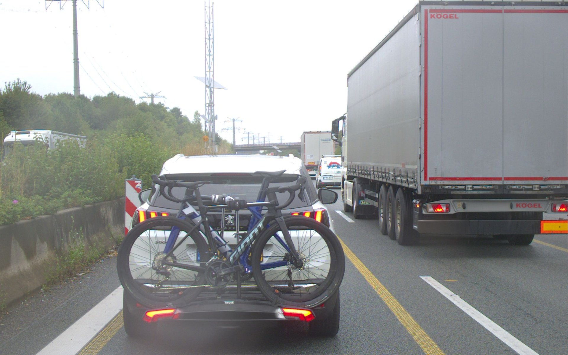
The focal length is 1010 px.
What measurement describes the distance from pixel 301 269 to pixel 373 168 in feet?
55.5

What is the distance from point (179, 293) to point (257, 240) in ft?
2.35

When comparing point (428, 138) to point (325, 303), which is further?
point (428, 138)

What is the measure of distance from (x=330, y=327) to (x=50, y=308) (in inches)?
165

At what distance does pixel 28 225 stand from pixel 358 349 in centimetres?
491

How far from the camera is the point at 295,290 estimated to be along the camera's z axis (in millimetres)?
7526

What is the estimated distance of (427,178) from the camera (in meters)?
15.6

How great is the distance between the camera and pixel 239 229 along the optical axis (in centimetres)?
766

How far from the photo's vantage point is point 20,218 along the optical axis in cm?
1112

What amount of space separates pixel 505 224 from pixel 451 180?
345 centimetres

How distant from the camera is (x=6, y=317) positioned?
9.63 meters

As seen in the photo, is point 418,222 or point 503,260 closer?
point 503,260

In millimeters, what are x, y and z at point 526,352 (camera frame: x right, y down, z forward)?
(1977, 1435, 8200)

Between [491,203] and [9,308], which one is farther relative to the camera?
[491,203]

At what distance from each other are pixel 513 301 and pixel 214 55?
53882 millimetres

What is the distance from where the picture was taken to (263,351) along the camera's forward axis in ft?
23.4

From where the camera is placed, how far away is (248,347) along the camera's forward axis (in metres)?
7.15

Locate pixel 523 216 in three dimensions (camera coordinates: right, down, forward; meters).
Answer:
(4.21, 0.74, 17.71)

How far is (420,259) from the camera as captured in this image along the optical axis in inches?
633

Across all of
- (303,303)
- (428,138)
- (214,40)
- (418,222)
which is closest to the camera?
(303,303)

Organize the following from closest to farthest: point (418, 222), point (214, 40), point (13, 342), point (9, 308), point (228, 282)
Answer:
point (228, 282)
point (13, 342)
point (9, 308)
point (418, 222)
point (214, 40)

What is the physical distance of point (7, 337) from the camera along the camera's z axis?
872cm

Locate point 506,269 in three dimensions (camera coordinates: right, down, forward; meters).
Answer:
(3.17, 1.35, 14.36)
